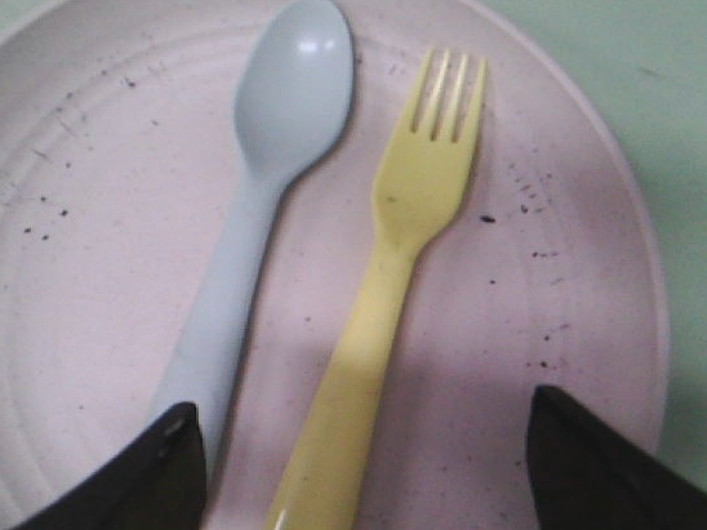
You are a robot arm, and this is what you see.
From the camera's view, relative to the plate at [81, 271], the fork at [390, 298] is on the right.
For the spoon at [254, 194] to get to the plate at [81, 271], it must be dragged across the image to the left.
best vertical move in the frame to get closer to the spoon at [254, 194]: up
